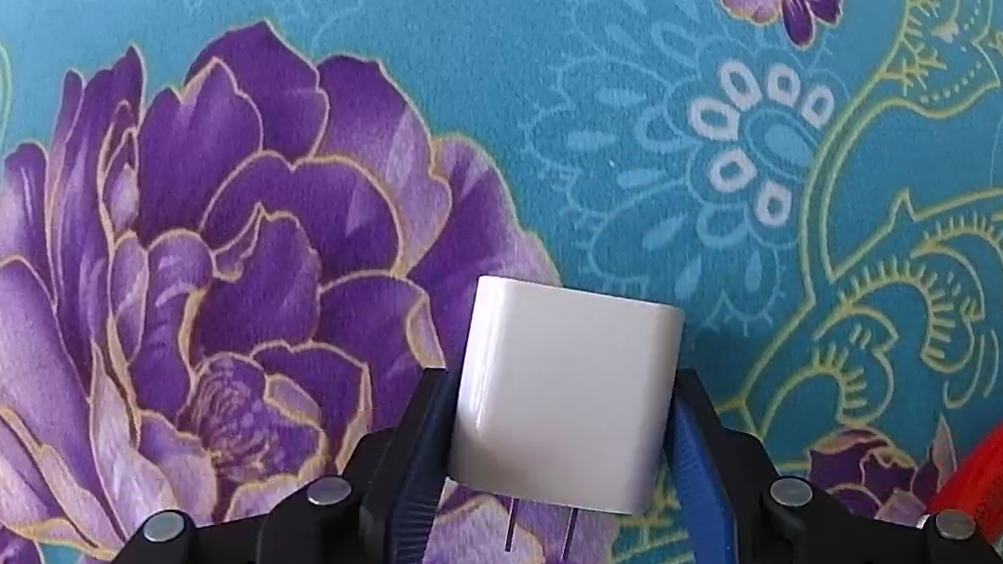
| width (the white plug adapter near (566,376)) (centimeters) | 3.9 |
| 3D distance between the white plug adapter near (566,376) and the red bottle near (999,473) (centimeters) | 11.9 |
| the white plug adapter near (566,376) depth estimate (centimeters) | 10.3 |
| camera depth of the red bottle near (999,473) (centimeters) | 10.5 |
